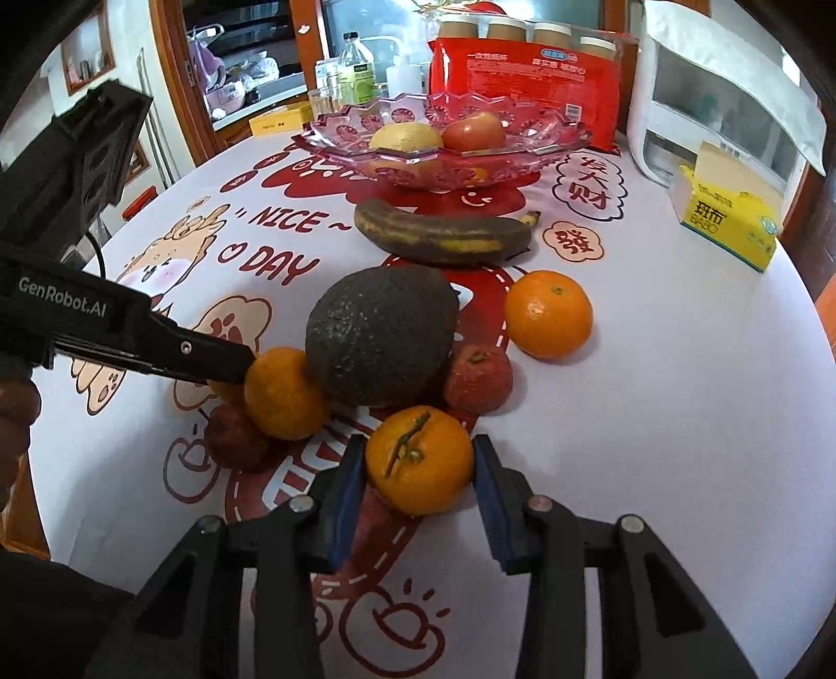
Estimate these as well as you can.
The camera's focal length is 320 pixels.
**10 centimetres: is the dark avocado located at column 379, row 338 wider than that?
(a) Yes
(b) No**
b

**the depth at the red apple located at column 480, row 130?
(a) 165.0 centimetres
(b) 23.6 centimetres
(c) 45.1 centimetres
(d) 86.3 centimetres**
b

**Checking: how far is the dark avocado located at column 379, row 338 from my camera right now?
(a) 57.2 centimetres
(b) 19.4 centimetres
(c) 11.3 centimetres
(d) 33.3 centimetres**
c

